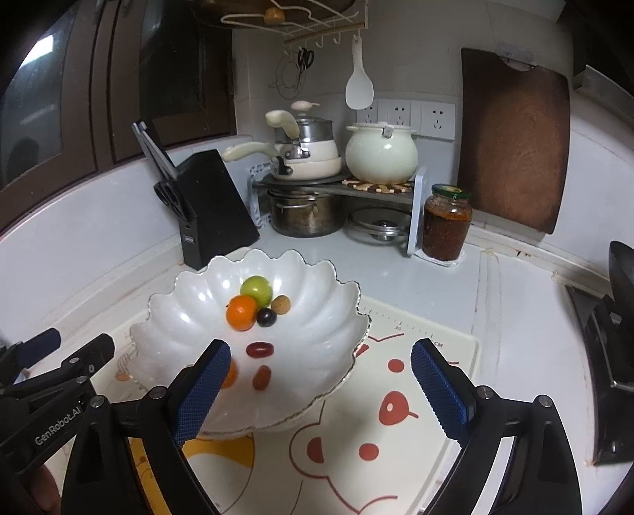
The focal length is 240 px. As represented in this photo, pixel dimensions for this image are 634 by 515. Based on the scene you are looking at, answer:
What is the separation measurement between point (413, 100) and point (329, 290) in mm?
498

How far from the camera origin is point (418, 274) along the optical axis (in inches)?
17.19

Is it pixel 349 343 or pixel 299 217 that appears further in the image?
pixel 299 217

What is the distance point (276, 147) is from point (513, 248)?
617mm

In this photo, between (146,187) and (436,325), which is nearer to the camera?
(436,325)

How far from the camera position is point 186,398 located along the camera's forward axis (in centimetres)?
6.7

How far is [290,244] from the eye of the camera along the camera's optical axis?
0.56 metres

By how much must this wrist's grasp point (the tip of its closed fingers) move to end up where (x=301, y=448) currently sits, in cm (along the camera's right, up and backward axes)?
(-2.0, -13.4, -6.2)

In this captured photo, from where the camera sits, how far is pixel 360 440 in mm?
196

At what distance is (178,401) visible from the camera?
64 millimetres

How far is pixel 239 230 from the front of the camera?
19.92 inches

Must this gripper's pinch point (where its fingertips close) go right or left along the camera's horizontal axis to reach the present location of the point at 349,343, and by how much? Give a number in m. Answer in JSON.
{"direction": "right", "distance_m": 0.030}

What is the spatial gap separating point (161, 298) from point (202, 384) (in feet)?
0.91

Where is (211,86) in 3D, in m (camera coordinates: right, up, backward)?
(-0.293, 0.502, -0.466)

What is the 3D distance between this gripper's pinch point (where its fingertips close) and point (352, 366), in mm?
78

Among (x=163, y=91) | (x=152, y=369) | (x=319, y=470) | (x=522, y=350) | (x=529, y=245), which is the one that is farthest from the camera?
(x=529, y=245)

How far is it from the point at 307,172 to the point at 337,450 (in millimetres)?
499

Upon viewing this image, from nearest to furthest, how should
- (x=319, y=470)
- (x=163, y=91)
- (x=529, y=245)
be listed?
(x=319, y=470)
(x=163, y=91)
(x=529, y=245)

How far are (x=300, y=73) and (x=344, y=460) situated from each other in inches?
29.17

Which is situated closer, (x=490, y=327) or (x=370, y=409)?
(x=370, y=409)

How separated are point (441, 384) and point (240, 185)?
57.8 centimetres

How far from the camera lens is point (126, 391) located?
222 mm

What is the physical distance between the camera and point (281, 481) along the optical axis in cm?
16.1

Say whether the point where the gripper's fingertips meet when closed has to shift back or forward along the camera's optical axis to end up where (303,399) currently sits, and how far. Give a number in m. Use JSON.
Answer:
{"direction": "forward", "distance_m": 0.094}

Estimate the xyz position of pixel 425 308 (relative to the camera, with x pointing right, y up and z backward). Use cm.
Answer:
(16.5, -5.6, -35.7)

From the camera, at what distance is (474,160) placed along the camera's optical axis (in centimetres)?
42.4

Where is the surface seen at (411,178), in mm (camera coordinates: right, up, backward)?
(206, 214, -498)
